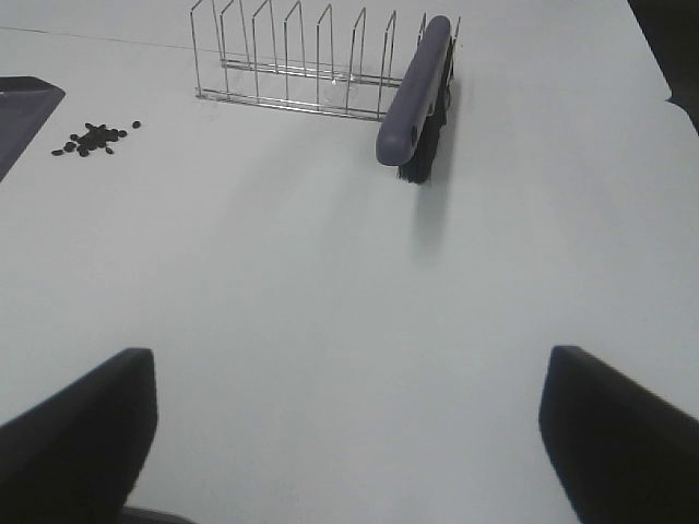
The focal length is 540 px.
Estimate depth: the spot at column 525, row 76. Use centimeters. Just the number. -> 72.6
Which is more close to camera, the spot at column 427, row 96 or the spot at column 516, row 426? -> spot at column 516, row 426
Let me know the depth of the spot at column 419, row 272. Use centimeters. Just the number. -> 47.8
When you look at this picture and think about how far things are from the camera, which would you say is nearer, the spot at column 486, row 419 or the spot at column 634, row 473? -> spot at column 634, row 473
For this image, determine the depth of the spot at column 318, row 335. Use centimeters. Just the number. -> 42.8
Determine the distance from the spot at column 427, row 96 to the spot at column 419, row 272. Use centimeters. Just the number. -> 15.2
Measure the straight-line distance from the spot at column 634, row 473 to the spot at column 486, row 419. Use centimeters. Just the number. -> 31.2
